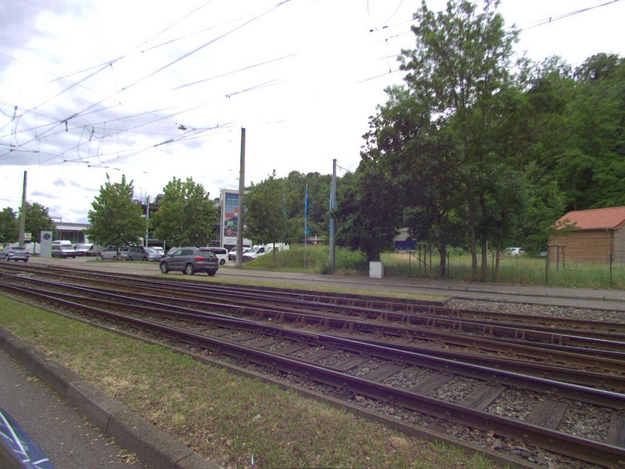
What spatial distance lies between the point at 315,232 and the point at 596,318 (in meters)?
70.6

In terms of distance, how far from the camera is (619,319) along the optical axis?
9075 mm

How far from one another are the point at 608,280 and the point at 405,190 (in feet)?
34.6

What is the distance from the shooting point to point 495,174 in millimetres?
17438

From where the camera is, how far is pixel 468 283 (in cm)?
2083

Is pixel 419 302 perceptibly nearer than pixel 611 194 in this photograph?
Yes

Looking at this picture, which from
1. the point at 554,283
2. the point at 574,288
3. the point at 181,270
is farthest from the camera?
the point at 181,270

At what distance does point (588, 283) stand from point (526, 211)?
4365 mm

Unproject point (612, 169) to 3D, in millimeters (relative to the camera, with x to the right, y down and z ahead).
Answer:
(39295, -8256, 50477)

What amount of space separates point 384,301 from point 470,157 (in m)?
12.4

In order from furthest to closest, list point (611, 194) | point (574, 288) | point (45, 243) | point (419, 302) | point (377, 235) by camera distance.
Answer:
point (45, 243) > point (611, 194) > point (377, 235) > point (574, 288) > point (419, 302)

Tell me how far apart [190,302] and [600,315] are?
10458mm

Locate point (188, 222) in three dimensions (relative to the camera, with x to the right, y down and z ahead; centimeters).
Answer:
(-1171, -111, 3717)

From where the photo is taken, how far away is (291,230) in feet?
103

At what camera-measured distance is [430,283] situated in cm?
2048

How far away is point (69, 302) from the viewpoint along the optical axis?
11498 mm

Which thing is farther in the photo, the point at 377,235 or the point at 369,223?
the point at 377,235

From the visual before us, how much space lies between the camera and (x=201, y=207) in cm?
3724

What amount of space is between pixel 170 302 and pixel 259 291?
3.33 meters

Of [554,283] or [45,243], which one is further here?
[45,243]

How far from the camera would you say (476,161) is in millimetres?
21744

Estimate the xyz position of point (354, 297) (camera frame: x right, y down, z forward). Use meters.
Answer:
(1.38, 1.98, 12.66)

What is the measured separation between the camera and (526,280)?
788 inches
